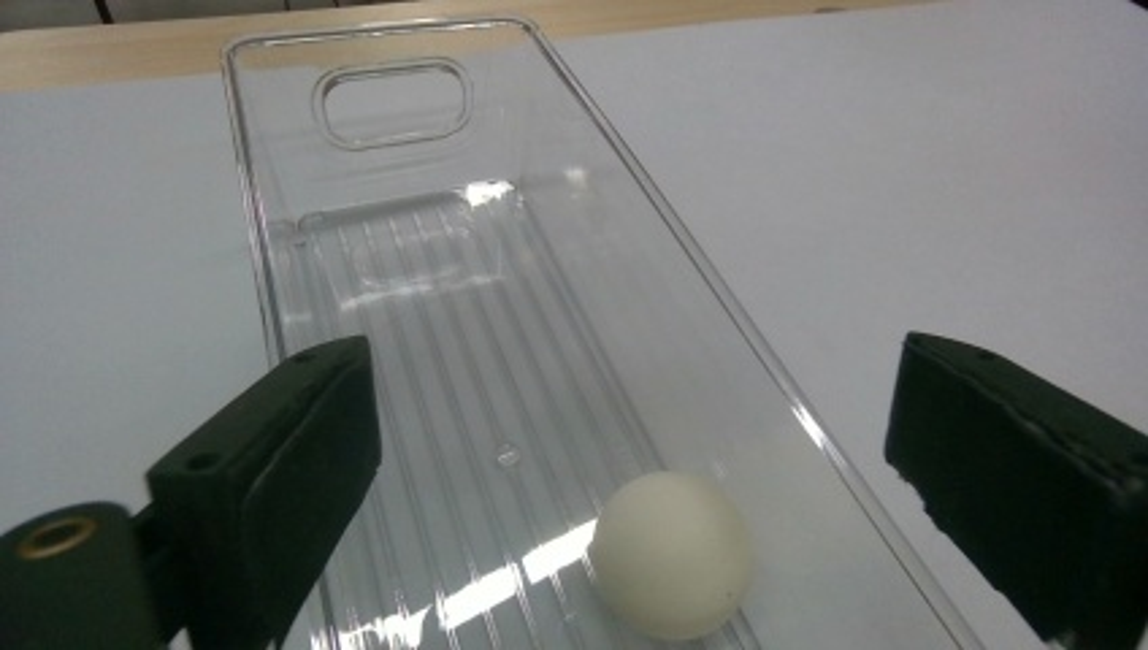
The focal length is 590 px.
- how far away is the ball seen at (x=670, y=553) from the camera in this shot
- I'd estimate 5.5 in.
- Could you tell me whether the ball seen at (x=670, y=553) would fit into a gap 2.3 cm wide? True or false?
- False
